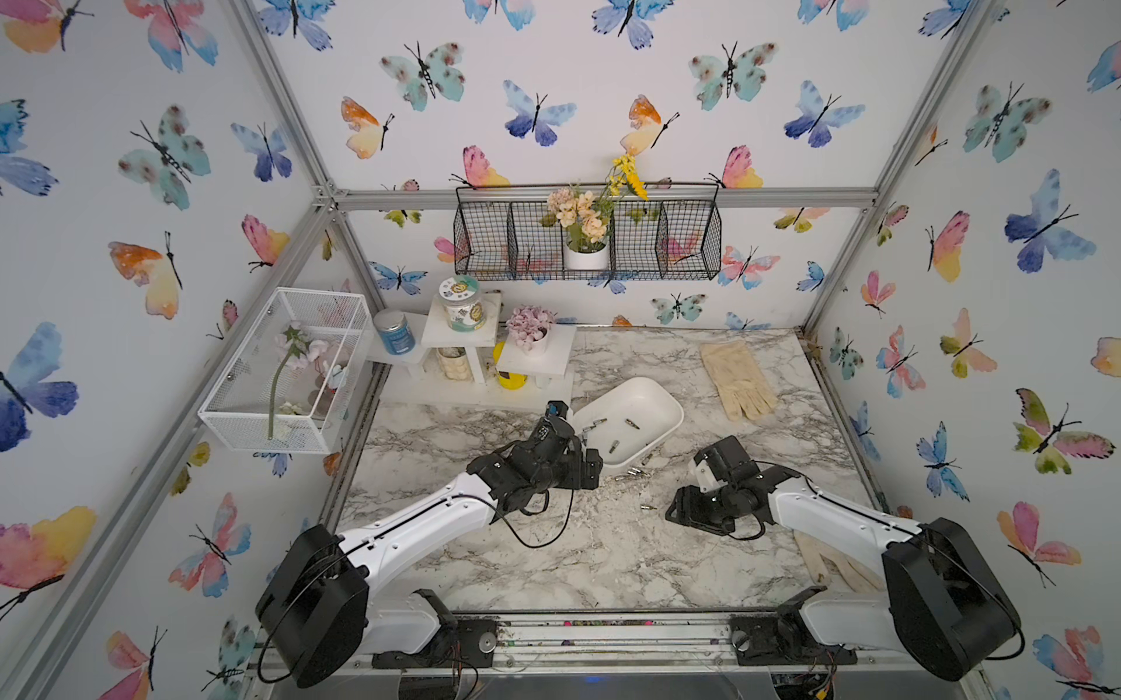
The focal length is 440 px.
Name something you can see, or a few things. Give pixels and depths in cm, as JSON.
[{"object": "yellow plastic bottle", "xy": [510, 381], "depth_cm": 105.2}, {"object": "cream bubble pot with succulent", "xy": [454, 361], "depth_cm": 105.2}, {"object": "blue can", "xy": [397, 336], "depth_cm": 92.1}, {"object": "green lidded jar", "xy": [465, 308], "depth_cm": 85.9}, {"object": "white pot pink flowers", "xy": [530, 325], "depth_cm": 88.5}, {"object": "white tiered wooden shelf", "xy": [483, 369], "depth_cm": 107.0}]
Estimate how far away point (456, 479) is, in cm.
56.3
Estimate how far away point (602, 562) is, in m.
0.846
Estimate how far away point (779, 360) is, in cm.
116.7
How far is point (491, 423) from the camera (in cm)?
104.5
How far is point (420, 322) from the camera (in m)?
0.935
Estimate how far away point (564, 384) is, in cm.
109.6
